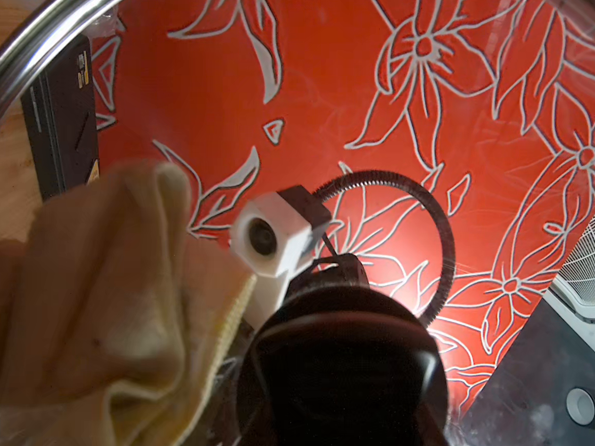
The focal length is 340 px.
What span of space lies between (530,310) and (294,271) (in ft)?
2.547

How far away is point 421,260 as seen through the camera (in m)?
0.697

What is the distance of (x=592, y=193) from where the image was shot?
0.620 m

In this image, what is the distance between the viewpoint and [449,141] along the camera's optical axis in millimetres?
592

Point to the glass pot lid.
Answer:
[432,72]

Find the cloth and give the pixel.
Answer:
[85, 310]

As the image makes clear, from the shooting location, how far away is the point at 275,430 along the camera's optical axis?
0.079 metres

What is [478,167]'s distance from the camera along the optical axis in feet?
2.000

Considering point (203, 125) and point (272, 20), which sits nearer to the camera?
point (272, 20)

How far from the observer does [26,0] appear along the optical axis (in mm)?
354

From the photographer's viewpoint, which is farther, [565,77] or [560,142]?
[560,142]

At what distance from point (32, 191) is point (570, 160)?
2.812 feet

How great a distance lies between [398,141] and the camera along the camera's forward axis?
0.597 m

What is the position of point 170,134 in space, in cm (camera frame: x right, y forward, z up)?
(-21.2, 62.1, 14.4)

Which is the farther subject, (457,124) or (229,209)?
(229,209)

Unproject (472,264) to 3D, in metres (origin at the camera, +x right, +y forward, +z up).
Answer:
(0.375, 0.694, -0.082)

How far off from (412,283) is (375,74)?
1.344 feet

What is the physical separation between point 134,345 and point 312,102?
20.30 inches

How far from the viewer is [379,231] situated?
67.5cm
